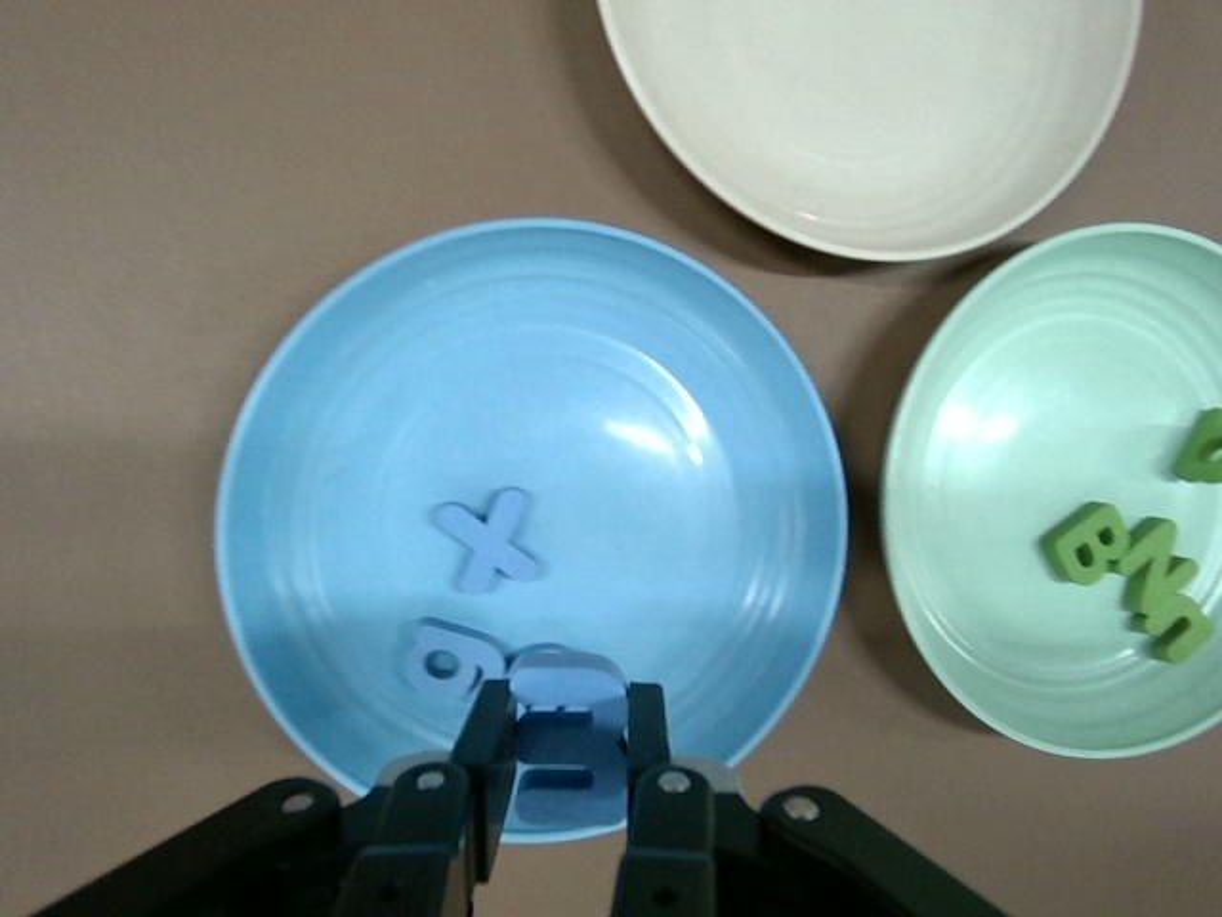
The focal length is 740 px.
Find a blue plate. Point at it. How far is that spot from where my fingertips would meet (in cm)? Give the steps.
Where the fingertips would meet: pixel (570, 746), depth ≈ 16.4 cm
Blue plate: pixel (566, 373), depth ≈ 24.9 cm
Ahead = object depth - fingertip depth = 24.9 - 16.4 = 8.5 cm
Right of the fingertips ≈ -0.7 cm
Down from the fingertips ≈ -9.3 cm
Distance = √(ahead² + right² + down²) = √(8.5² + (-0.7)² + (-9.3)²) = 12.6 cm
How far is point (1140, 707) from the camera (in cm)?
29.3
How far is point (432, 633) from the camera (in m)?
0.240
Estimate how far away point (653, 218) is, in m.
0.257
